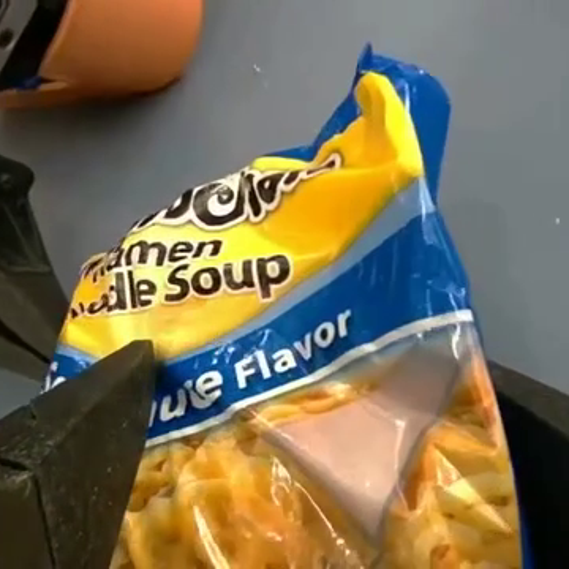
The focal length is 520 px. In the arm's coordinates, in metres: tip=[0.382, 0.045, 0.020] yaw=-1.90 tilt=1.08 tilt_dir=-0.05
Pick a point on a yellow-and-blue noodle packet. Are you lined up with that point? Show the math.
Yellow-and-blue noodle packet: pixel (324, 463)
Where the gripper would land if lowered straight down: (301, 369)
Error right in the picture ≈ 0.007 m
Error up in the picture ≈ -0.024 m
Picture right, in the arm's axes = (cos(yaw), sin(yaw)) = (cos(-1.90), sin(-1.90)) = (-0.323, -0.946)
Picture up, in the arm's axes = (-sin(yaw), cos(yaw)) = (0.946, -0.323)
Move = error right × picture right + error up × picture up = 0.007 × (-0.323, -0.946) + (-0.024) × (0.946, -0.323) = (-0.025, 0.001) m
Goal = tip + move = (0.382, 0.045) + (-0.025, 0.001) = (0.357, 0.046) m
Distance to move = √((-0.025)² + 0.001²) = 0.025 m
Lined up (within 0.02 m)? 0.025 ≥ 0.02, so no
